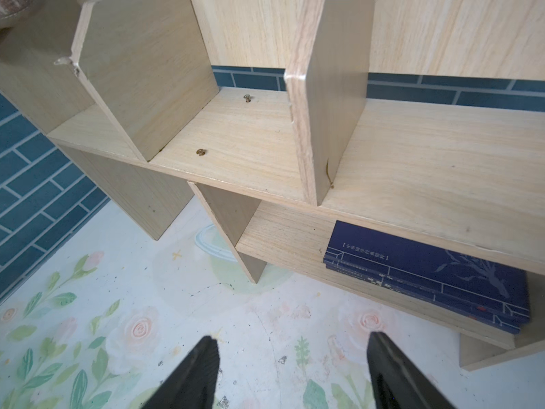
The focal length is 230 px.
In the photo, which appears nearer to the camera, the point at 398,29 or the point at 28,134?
the point at 398,29

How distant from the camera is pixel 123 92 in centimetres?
21.0

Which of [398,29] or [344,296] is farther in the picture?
[344,296]

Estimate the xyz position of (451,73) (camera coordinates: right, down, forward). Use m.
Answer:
(0.154, -0.104, 0.190)

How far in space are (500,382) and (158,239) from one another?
0.620 meters

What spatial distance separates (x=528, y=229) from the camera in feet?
0.443

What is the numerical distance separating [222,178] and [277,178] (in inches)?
2.05

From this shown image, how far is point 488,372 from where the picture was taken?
282mm

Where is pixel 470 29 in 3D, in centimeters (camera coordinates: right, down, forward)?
(14.9, -12.3, 16.7)

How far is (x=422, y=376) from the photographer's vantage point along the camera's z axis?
0.064m

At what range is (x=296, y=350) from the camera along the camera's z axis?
34.3 cm

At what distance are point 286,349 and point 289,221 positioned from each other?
7.31 inches

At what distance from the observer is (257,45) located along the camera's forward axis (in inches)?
9.80

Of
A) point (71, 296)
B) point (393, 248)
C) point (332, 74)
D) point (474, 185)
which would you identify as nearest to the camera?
point (332, 74)

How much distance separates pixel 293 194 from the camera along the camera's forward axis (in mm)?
187

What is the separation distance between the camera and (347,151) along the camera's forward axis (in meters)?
0.205

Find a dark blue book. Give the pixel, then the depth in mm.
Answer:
[428,276], 225 mm

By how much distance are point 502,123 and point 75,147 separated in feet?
1.520
